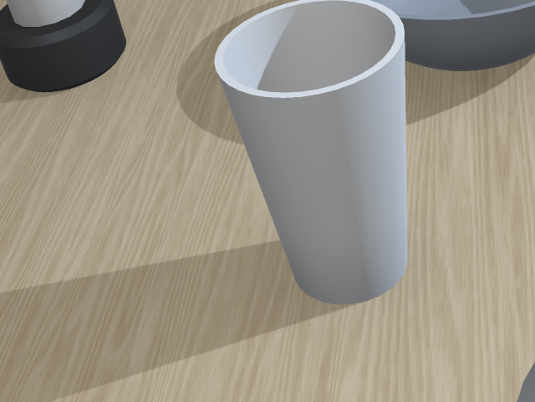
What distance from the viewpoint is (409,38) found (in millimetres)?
464

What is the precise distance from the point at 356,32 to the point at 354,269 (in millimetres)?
87

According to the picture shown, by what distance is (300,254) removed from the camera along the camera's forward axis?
1.255 feet

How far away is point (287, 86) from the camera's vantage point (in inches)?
15.27

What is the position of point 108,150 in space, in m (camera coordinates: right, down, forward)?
(-0.079, -0.025, 0.510)

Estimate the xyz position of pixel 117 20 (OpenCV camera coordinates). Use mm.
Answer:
(-84, -101, 574)

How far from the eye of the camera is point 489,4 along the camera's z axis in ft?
1.78

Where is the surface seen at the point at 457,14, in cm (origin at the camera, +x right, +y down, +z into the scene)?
(10.0, -9.8, 54.0)

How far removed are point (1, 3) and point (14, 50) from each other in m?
0.14

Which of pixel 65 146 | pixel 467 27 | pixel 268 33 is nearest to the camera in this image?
pixel 268 33

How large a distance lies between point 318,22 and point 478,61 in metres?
0.12

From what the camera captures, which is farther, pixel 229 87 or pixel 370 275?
pixel 370 275

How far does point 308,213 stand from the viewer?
36.2cm

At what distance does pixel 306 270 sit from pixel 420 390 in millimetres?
64

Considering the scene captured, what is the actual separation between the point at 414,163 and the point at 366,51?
0.09 metres

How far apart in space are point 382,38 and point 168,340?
0.14 meters

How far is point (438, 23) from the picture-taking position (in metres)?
0.45

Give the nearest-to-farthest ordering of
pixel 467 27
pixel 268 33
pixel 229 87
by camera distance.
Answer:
pixel 229 87 < pixel 268 33 < pixel 467 27

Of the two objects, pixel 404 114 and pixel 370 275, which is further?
pixel 370 275

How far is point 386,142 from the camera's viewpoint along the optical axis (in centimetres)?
35.0

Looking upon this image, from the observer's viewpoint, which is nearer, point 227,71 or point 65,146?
point 227,71

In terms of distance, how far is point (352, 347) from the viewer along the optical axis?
0.38 m

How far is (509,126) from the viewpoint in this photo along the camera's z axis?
46.3cm
